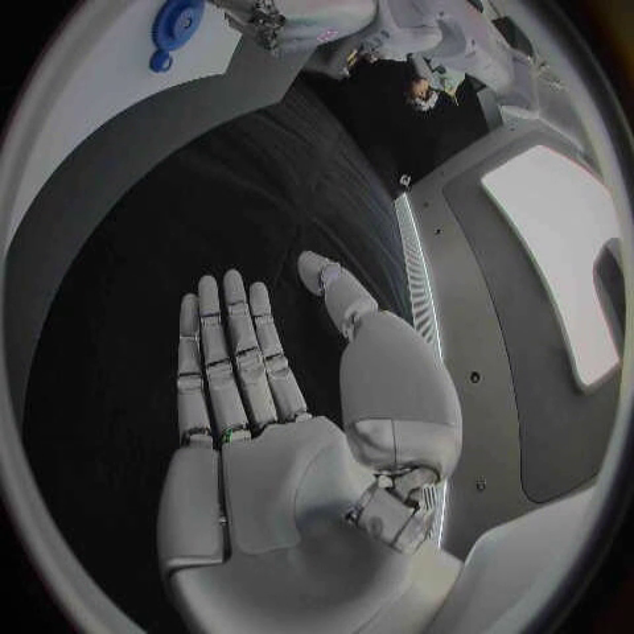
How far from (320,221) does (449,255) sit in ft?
5.276

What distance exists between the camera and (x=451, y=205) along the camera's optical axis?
1.732m

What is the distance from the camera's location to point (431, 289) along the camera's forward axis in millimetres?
1692

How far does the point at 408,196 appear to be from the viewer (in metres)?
2.545

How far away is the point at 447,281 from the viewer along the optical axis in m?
1.549

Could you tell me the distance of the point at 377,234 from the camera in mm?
1601

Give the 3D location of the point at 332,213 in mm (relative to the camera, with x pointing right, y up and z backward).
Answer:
(135, 560, -1127)

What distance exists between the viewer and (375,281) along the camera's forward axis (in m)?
1.309

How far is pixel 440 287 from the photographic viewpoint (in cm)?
160.4

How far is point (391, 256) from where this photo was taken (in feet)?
5.677

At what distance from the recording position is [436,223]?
1.884m

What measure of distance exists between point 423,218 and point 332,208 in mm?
1836

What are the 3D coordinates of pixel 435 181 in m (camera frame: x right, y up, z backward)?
(1.942, 1.701, -2.094)

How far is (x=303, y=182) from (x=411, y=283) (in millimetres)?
1603

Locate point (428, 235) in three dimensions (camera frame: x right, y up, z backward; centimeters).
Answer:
(153.1, 84.6, -195.0)

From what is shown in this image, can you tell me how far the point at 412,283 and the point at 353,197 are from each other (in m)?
1.103

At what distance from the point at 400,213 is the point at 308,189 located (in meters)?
2.222
